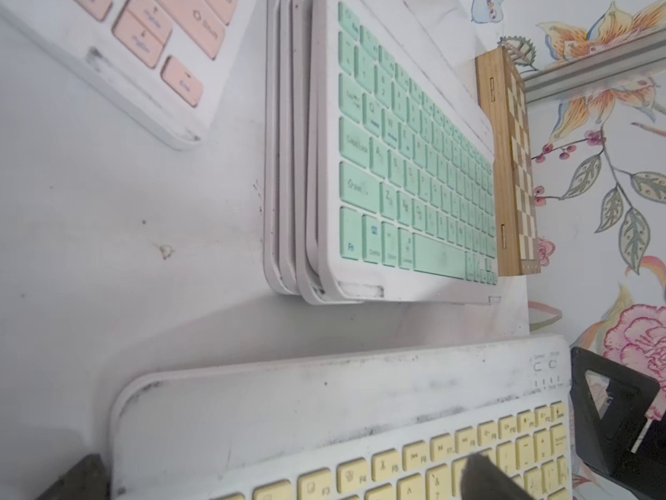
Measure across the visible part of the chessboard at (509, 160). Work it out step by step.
Physical span ≈ 24.0 cm
Opposite edges: (496, 48), (523, 274)
Apparent span = √((523 - 496)² + (274 - 48)²) = 228 px
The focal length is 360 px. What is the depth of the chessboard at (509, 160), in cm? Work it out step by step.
Distance from the camera = focal length · physical span / apparent span = 360 · 24.0 / 228 = 37.9 cm
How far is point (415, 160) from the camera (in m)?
0.19
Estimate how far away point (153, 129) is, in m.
0.11
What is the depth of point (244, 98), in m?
0.14
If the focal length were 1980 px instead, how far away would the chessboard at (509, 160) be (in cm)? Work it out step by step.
Distance from the camera = focal length · physical span / apparent span = 1980 · 24.0 / 228 = 208.4 cm
